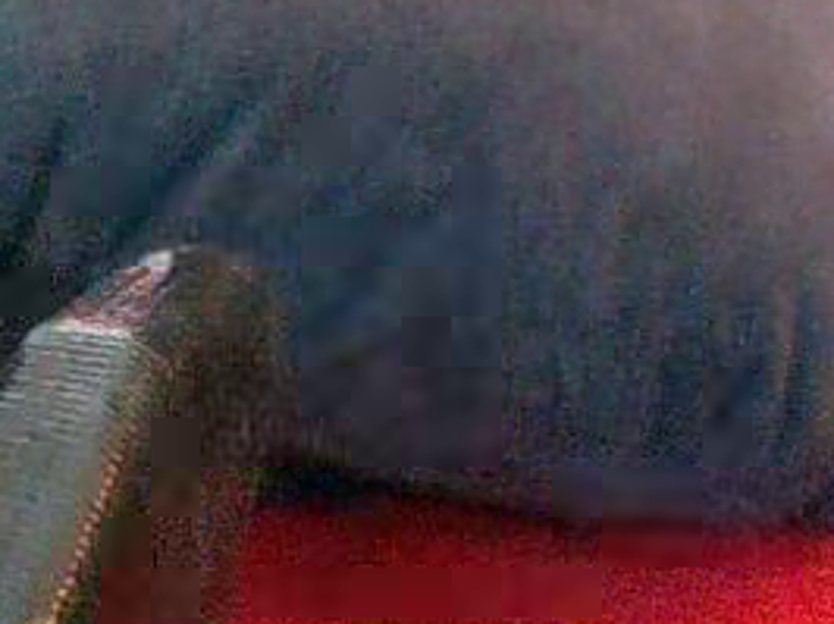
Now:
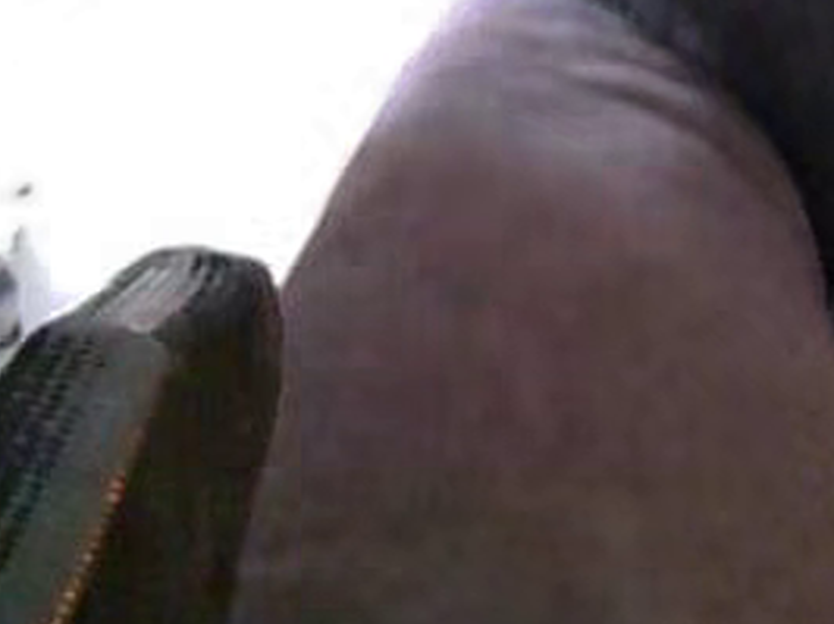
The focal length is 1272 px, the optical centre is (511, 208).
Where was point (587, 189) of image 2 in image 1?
out of view
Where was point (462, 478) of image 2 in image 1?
out of view
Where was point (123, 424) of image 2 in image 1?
on the gripper
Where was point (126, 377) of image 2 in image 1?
on the gripper
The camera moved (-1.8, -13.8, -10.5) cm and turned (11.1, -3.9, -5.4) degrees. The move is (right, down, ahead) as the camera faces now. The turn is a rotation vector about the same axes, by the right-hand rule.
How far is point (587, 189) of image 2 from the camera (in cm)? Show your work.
Same point in image 1: out of view, so can't triangulate
Depth: about 55.9 cm
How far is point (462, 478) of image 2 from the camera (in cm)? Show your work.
Same point in image 1: out of view, so can't triangulate
Depth: about 38.8 cm
